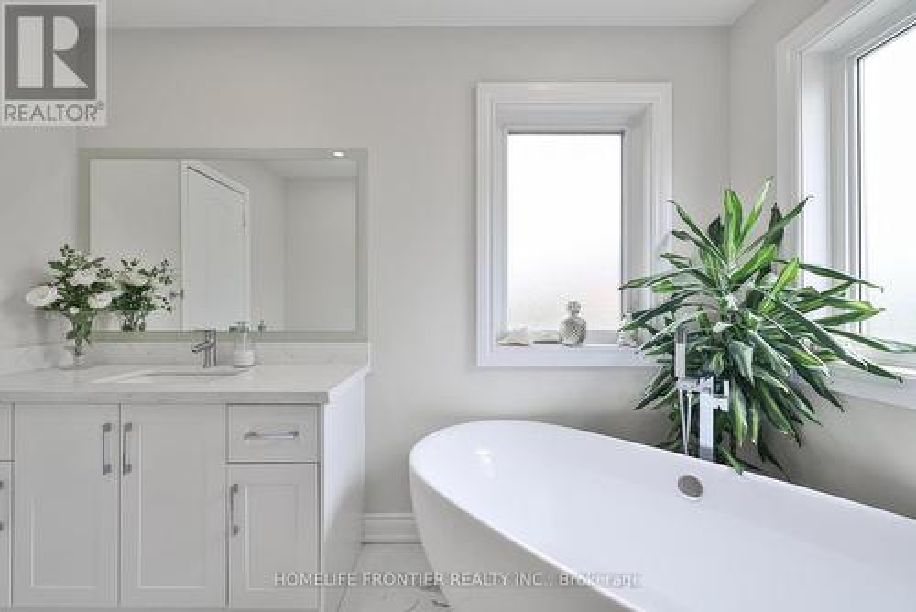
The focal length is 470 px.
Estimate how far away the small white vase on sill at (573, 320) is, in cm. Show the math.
Edges: (573, 300), (573, 346)
Physical size ≈ 21.7 cm
Apparent size = 346 − 300 = 46 px
Distance from the camera = focal length × physical size ÷ apparent size = 470 × 21.7 ÷ 46 = 221.7 cm
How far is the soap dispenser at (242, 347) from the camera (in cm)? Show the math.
Edges: (244, 321), (244, 368)
Physical size ≈ 20.5 cm
Apparent size = 368 − 321 = 47 px
Distance from the camera = focal length × physical size ÷ apparent size = 470 × 20.5 ÷ 47 = 205.0 cm
